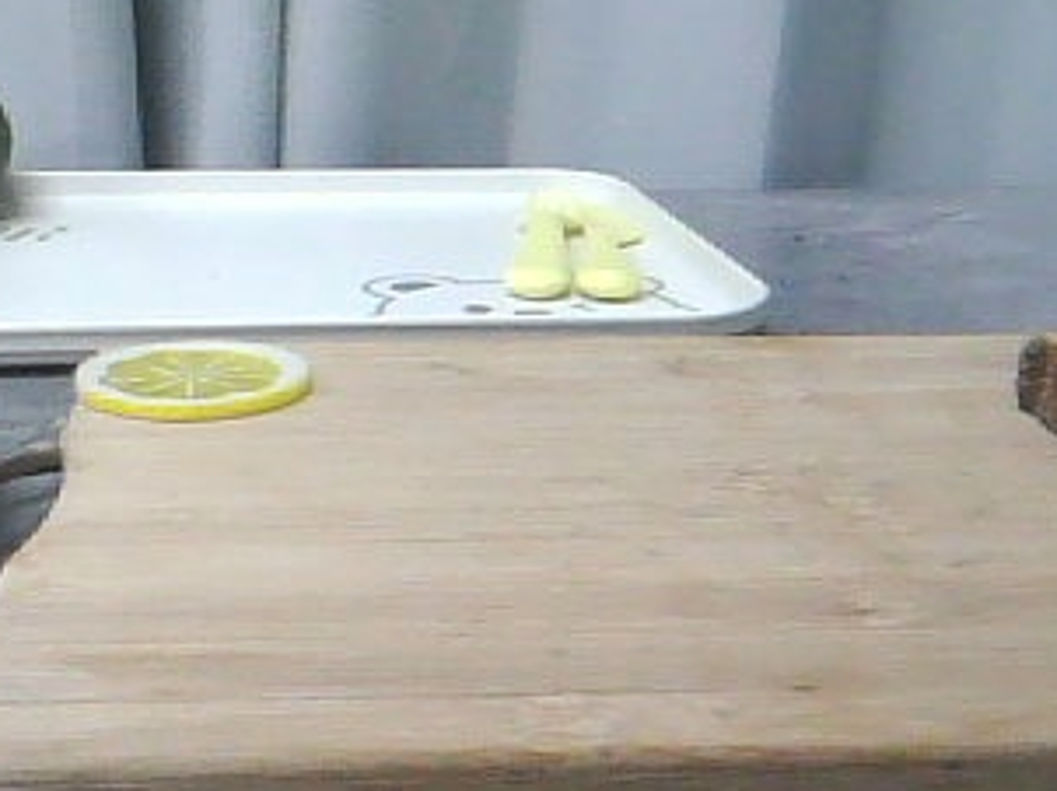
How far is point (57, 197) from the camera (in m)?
0.728
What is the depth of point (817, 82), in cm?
82.2
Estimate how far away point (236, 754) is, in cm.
25.7
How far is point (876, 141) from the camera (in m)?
0.876
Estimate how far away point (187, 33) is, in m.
0.781
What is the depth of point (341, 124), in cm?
78.4
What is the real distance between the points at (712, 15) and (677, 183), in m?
0.075
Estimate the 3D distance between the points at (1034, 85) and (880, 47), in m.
0.081
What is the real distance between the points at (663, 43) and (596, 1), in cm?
4.0
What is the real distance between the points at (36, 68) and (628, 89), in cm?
27.4
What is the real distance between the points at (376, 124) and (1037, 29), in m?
0.314
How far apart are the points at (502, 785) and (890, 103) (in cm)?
71.6
